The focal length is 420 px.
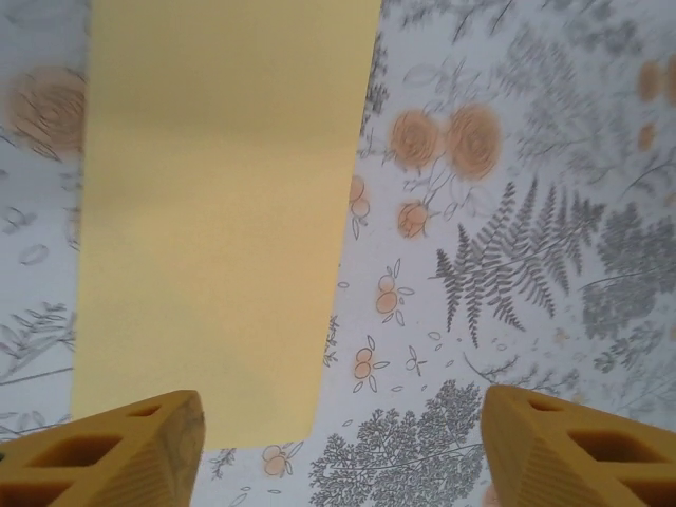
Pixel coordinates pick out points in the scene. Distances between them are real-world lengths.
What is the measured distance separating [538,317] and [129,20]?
0.28 meters

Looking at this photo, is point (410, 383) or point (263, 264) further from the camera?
point (410, 383)

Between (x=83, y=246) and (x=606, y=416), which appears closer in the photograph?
(x=606, y=416)

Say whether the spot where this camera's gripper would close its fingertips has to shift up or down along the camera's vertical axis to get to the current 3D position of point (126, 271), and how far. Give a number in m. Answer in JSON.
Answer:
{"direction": "up", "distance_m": 0.028}

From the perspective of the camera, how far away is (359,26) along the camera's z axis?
0.18 m

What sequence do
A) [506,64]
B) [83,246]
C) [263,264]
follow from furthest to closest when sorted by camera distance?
[506,64], [263,264], [83,246]

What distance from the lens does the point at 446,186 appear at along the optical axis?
22.1 centimetres

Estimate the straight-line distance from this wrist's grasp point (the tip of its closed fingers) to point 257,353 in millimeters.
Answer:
98

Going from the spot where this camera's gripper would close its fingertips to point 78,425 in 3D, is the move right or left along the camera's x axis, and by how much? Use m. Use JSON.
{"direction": "left", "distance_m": 0.047}

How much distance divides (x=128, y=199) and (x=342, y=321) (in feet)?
0.36

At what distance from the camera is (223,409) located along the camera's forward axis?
0.18 m

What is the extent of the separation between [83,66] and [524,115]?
0.22 meters

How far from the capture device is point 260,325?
0.18 m

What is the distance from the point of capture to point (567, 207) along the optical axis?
27.3cm

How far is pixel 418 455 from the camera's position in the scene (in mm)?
244

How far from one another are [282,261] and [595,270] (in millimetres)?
243

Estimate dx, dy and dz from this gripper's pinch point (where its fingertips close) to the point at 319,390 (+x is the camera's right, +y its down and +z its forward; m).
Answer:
(-0.009, 0.032, 0.110)

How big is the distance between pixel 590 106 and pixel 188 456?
11.90 inches

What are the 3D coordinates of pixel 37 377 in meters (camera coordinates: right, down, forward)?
(-0.105, 0.044, 0.146)

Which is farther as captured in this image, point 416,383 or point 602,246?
point 602,246

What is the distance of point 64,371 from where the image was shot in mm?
149

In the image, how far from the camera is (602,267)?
0.30 m

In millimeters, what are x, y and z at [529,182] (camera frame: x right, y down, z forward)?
(119, -43, 251)

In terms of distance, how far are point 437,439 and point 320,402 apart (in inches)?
3.58

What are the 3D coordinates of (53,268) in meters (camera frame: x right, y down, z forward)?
(-0.097, 0.005, 0.143)

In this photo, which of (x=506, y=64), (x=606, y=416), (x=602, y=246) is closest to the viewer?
(x=606, y=416)

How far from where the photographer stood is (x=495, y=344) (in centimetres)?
26.0
